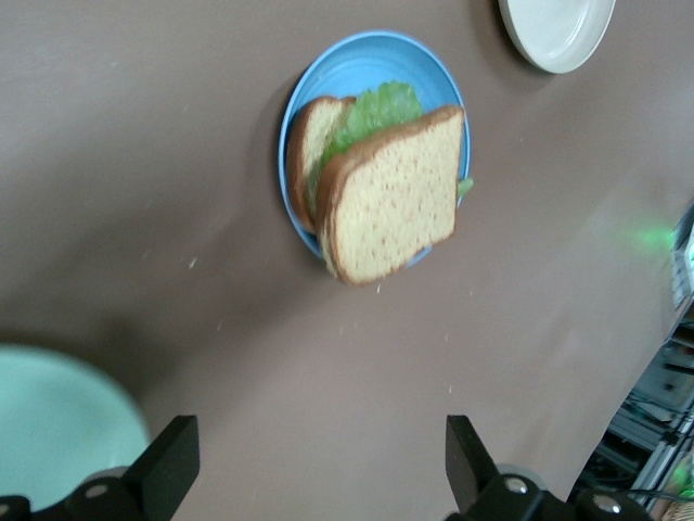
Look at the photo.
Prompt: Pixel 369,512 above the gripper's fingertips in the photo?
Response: No.

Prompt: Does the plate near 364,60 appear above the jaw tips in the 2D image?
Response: Yes.

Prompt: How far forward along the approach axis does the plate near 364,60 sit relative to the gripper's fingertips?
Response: Approximately 19.4 centimeters.

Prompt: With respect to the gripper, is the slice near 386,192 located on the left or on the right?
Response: From what I can see, right.

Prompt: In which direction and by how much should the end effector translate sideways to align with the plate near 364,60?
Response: Best guess: 2.1 centimeters to the right.

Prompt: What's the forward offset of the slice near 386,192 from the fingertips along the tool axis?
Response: 15.1 centimeters along the approach axis.

